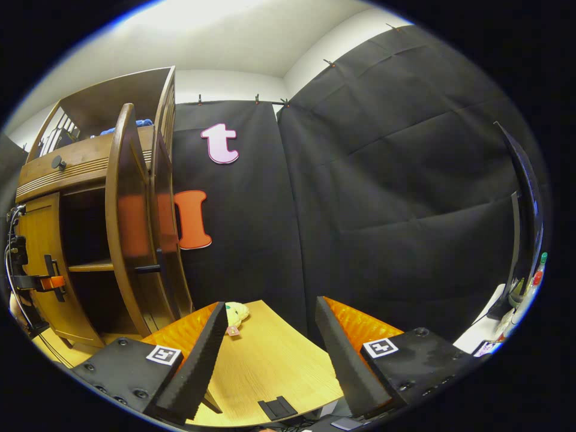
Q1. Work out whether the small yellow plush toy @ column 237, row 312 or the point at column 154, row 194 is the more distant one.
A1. The small yellow plush toy @ column 237, row 312.

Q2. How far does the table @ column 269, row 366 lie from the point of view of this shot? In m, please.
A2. About 0.386 m.

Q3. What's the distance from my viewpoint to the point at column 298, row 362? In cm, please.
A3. About 39.6 cm.

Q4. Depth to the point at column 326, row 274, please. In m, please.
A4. About 0.914 m.

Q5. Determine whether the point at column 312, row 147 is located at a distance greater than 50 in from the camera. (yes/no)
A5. No.

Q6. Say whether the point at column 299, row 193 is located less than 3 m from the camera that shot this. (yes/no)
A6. Yes.

